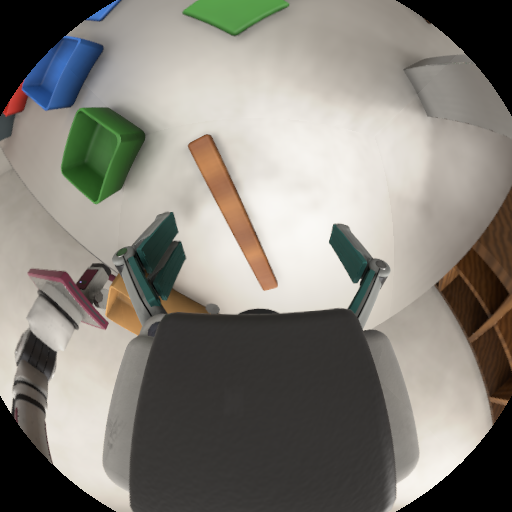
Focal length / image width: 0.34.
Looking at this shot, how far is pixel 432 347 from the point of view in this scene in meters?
0.58

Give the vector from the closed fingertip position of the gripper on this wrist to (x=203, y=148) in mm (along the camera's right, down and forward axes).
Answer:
(-40, -66, -18)

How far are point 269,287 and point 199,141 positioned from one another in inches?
6.73

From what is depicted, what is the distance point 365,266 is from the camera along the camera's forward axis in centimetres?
9.0

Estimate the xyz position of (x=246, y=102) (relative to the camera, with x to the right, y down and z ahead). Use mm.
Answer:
(-7, -120, 101)

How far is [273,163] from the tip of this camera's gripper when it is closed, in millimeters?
63

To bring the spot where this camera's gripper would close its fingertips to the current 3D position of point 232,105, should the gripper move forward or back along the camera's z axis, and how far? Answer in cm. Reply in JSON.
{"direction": "back", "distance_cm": 3.0}

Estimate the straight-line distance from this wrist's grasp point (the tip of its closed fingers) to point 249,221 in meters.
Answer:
0.03

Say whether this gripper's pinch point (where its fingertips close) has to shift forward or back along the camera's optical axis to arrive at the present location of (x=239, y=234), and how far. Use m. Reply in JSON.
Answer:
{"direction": "forward", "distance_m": 0.032}

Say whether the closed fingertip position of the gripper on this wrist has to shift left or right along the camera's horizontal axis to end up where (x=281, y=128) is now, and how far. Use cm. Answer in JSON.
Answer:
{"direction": "right", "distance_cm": 2.1}

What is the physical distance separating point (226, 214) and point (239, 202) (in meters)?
0.02

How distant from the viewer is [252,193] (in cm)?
15.1

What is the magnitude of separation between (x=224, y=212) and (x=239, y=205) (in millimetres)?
15

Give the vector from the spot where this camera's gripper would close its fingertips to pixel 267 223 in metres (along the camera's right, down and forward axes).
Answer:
(0.012, -0.015, 0.038)

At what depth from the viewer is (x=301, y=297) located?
0.795 ft

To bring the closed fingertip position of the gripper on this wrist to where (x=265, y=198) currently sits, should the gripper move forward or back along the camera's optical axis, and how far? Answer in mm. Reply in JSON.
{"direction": "forward", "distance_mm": 22}

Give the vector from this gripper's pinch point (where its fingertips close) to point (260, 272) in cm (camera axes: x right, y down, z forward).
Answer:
(0.5, 3.5, 6.2)

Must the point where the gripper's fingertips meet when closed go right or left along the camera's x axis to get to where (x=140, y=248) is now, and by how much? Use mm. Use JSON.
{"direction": "left", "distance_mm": 62}

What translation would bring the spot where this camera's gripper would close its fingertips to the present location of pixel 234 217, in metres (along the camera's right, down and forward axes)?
(-0.019, -0.017, 0.021)

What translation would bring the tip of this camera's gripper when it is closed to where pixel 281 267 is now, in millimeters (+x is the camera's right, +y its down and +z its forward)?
(31, 31, 74)
